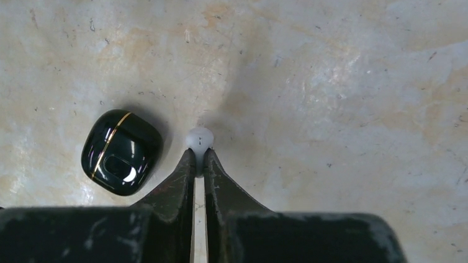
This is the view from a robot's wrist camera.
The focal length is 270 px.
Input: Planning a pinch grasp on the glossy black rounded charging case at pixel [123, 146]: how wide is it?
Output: 43 mm
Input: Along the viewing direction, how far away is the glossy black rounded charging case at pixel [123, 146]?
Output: 152 mm
